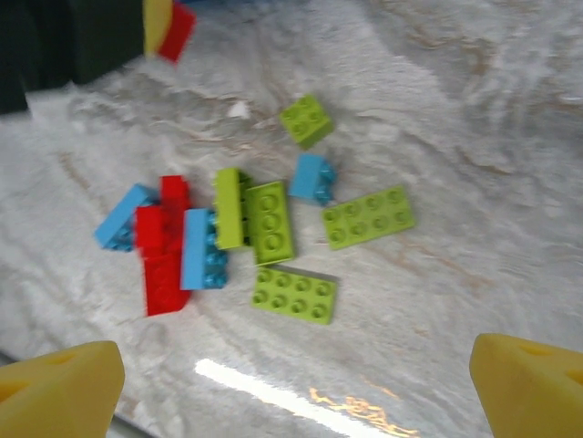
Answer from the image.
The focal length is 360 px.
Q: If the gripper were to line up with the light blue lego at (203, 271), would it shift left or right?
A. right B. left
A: B
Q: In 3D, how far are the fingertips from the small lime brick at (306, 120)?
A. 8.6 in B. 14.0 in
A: A
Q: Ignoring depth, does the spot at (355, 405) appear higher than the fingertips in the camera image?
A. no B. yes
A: A
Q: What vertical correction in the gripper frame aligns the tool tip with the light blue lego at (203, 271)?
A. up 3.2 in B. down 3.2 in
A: B
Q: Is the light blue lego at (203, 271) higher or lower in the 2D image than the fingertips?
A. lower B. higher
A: B
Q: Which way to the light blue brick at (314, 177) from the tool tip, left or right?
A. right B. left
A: A
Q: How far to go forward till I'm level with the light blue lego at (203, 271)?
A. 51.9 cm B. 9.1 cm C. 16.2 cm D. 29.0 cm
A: C
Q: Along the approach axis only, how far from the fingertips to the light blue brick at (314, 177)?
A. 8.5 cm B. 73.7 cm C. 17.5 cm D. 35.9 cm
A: C
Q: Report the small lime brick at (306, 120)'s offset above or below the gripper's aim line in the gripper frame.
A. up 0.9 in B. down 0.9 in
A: A
